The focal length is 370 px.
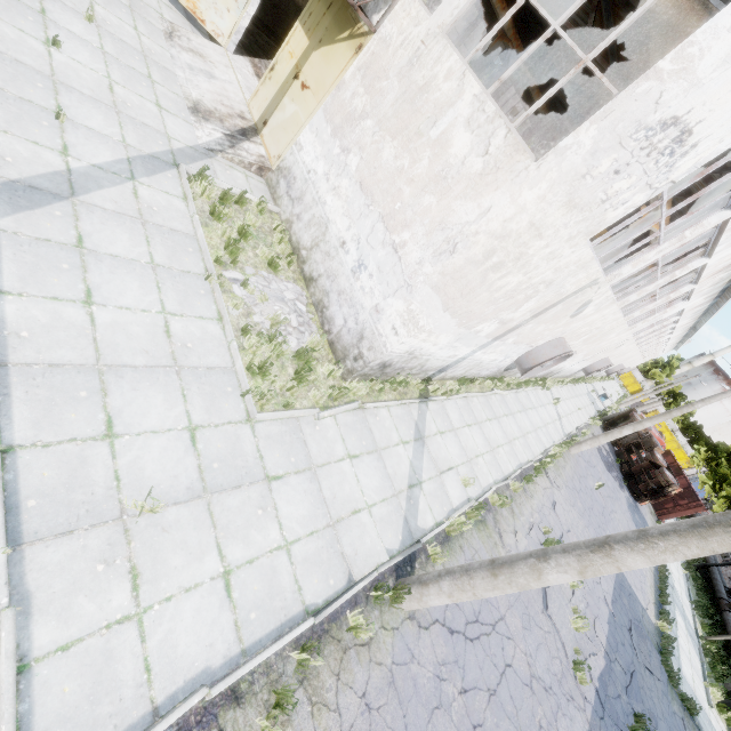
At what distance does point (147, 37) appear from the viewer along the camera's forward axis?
32.0 ft

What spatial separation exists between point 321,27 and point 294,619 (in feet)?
41.5

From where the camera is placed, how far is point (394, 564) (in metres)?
6.83

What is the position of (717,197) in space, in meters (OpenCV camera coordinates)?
(7.11, -3.40, 7.38)

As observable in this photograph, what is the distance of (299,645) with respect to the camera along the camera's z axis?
4.91m

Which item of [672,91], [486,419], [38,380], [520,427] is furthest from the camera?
[520,427]

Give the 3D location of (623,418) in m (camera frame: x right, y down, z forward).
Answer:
(21.90, 4.52, 31.08)

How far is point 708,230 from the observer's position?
9109 mm

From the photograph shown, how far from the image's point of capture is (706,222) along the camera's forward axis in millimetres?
8203

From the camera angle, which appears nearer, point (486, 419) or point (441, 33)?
point (441, 33)

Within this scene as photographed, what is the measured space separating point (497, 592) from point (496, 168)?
22.6 feet

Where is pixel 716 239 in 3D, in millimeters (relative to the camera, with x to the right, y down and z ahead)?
(9414, -3383, 9797)

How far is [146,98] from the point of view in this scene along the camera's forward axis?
8.39 m

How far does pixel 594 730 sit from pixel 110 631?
11349mm

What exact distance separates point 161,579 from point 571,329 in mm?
13588

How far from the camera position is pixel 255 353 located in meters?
6.81

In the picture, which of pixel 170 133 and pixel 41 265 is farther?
pixel 170 133

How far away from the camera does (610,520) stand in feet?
62.0

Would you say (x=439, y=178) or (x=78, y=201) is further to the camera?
(x=439, y=178)

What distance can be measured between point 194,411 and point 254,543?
209 cm

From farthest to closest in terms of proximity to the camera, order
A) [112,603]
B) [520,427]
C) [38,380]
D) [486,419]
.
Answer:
1. [520,427]
2. [486,419]
3. [38,380]
4. [112,603]

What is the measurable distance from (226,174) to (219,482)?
25.5 ft

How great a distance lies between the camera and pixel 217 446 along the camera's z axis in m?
5.48
